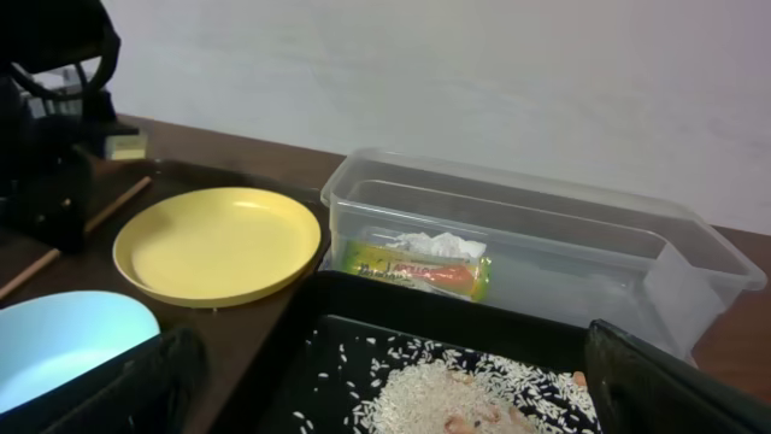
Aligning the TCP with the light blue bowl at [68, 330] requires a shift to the left.
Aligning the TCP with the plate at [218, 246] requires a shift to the left.
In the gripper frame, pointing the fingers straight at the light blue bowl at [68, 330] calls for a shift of 21.1 centimetres to the left and 10.7 centimetres down.
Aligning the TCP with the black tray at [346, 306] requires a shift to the left.
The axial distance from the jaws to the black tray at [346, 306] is 19.0 centimetres.
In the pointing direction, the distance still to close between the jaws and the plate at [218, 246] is 26.6 centimetres.
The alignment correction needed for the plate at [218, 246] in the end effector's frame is 16.4 centimetres to the left and 11.8 centimetres down.
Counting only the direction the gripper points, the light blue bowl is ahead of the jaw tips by 13.0 centimetres.
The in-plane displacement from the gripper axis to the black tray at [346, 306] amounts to 3.1 centimetres to the left and 13.1 centimetres down.
